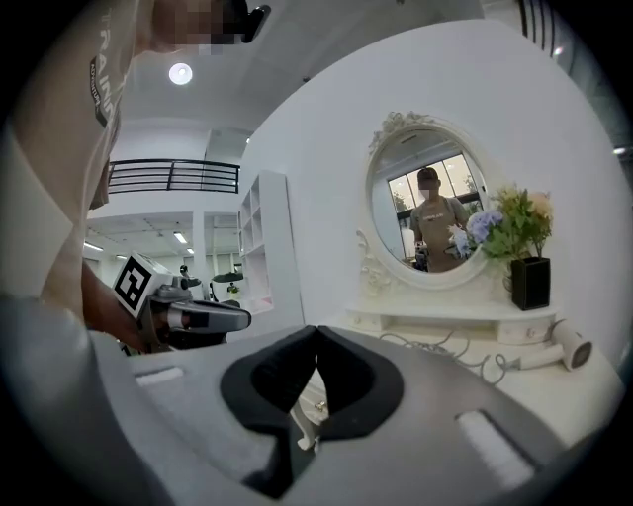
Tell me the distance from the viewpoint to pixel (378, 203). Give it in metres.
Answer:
That's 0.64 m.
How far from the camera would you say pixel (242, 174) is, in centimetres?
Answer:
Roughly 274 cm from the viewpoint.
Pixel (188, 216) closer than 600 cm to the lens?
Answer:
yes
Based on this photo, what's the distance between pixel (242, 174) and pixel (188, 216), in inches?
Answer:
Somewhere around 59 in.
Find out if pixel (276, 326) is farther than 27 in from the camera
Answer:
yes
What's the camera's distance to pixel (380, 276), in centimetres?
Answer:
Looks like 61 cm.
